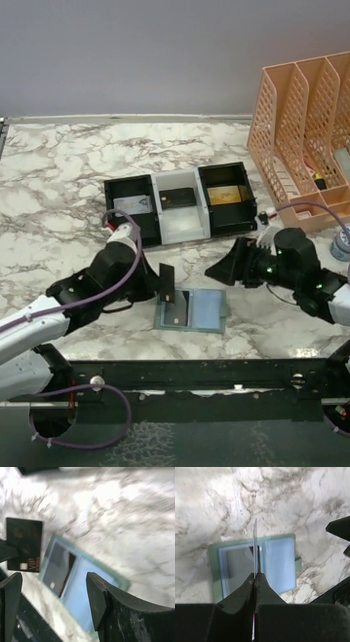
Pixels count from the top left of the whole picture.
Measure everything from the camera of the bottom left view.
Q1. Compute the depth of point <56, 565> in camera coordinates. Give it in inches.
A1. 10.7

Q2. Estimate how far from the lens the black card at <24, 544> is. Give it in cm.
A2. 22.0

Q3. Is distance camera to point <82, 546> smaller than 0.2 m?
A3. nope

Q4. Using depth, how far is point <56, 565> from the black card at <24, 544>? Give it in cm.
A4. 7.2

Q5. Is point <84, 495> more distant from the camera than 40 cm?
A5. nope

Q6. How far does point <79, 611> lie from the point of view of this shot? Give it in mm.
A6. 243

